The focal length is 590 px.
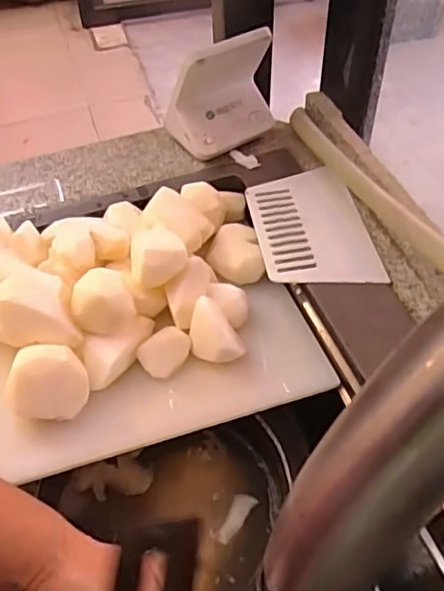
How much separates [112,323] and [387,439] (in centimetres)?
46.4

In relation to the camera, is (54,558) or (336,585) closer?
(336,585)

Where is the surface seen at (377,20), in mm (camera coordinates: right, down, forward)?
(169, -301, 626)

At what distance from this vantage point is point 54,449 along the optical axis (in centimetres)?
54.2

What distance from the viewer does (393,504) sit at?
0.126 meters

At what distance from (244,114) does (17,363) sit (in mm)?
435

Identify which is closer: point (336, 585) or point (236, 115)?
point (336, 585)

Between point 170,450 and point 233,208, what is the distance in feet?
0.961

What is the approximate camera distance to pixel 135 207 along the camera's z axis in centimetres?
70.3

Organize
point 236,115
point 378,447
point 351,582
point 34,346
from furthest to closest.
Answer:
point 236,115
point 34,346
point 351,582
point 378,447

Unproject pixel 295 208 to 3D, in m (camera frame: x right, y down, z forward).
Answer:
(0.089, -0.106, 0.709)

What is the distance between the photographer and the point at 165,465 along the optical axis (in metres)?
0.656

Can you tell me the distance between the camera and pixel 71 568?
1.302 ft

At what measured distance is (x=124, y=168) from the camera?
77.3cm

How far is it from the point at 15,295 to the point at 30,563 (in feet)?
0.760

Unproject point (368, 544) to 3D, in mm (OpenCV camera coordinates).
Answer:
(33, 55, 135)

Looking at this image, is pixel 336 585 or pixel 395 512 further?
pixel 336 585

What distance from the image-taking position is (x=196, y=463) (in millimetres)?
660

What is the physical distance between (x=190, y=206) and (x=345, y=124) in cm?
21.7

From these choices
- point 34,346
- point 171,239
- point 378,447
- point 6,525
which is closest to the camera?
point 378,447

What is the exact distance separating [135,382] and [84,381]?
0.062 m

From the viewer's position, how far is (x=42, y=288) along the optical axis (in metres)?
0.555

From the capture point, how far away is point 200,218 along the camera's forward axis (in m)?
0.667
